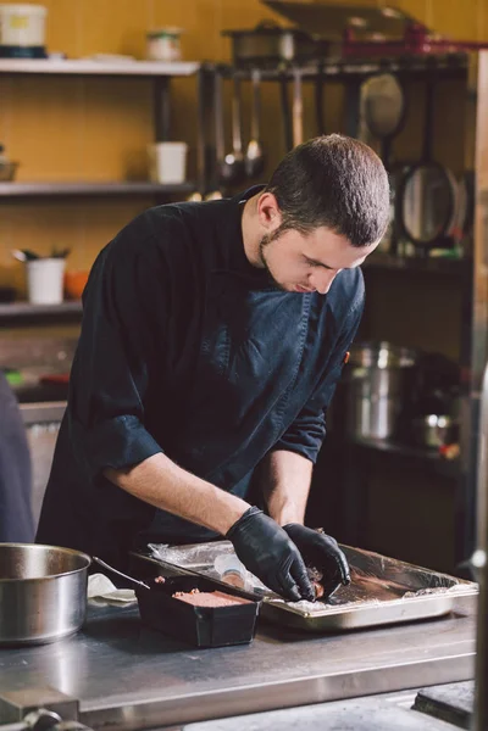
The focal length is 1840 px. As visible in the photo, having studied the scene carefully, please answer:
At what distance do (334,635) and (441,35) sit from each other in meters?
4.12

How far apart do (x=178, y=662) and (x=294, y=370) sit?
35.7 inches

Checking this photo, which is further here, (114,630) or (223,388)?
(223,388)

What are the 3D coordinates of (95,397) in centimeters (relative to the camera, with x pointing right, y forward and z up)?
(-24, 300, -5)

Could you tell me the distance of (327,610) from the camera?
8.76 feet

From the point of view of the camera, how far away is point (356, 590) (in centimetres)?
294

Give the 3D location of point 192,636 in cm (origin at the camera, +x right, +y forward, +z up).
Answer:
(-7, 260, -38)

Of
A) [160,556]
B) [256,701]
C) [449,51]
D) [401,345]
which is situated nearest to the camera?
[256,701]

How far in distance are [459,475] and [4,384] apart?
1944mm

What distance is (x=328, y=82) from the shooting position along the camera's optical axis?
6.93 m

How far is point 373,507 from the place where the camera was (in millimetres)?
6886

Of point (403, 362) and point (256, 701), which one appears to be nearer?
point (256, 701)

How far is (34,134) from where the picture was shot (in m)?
6.84

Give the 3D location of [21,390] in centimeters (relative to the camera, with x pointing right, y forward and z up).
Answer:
(-77, 639, -9)

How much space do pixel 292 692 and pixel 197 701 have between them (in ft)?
0.49

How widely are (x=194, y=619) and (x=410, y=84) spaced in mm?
4212

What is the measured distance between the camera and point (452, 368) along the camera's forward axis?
6.08 metres

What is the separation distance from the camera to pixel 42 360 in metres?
6.76

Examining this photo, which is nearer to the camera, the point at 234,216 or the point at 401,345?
the point at 234,216

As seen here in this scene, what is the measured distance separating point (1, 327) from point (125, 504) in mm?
3635

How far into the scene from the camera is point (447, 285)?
21.5 feet

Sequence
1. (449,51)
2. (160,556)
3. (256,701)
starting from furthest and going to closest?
(449,51) → (160,556) → (256,701)

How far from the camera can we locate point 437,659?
258cm
